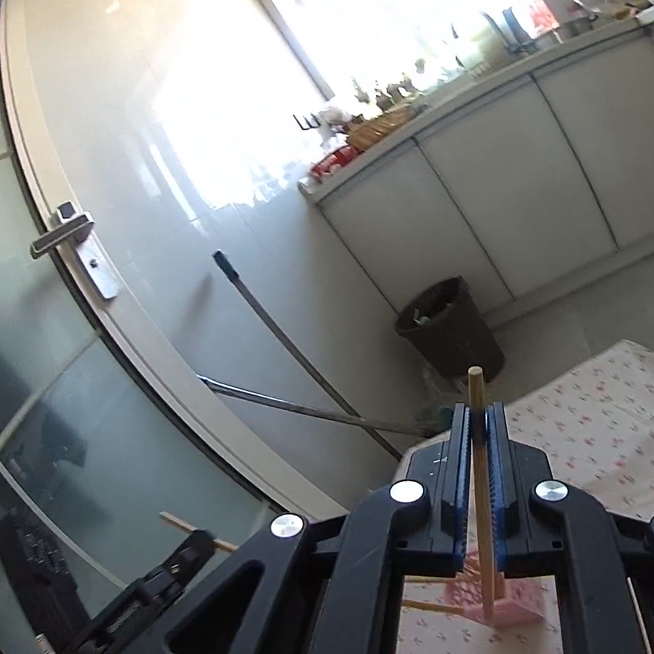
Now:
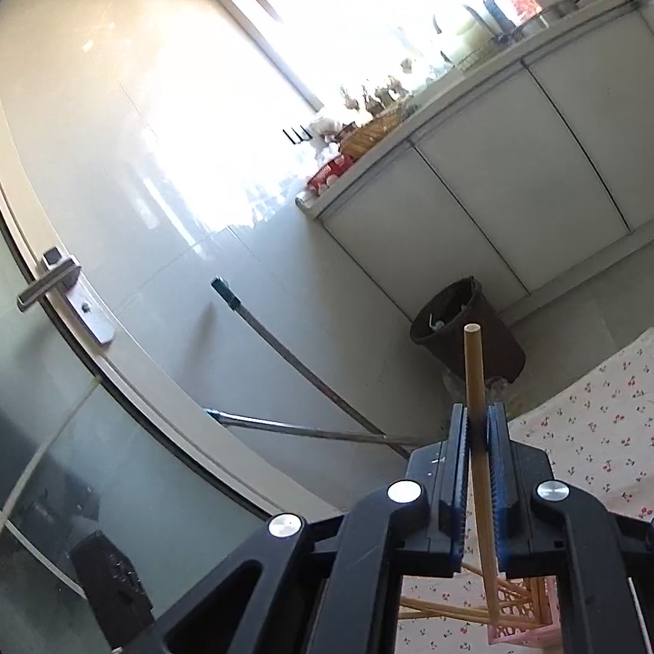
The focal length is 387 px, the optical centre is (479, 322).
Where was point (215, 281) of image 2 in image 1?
[217, 253]
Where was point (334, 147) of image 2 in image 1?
[341, 137]
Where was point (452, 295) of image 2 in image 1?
[439, 292]
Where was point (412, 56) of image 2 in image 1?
[426, 57]
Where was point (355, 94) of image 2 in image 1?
[366, 88]
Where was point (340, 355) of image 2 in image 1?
[326, 339]
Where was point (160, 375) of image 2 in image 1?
[157, 336]
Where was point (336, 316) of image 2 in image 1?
[326, 301]
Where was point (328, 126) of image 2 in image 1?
[337, 115]
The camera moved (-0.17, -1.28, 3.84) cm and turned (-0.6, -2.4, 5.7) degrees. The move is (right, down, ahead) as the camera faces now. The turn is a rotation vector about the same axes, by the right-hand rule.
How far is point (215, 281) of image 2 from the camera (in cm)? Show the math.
In image 1: (217, 253)
Lens distortion: too large to triangulate
Estimated depth ≈ 58.5 cm
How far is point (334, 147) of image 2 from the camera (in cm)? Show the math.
In image 1: (341, 137)
Lens distortion: too large to triangulate
Estimated depth ≈ 119.9 cm
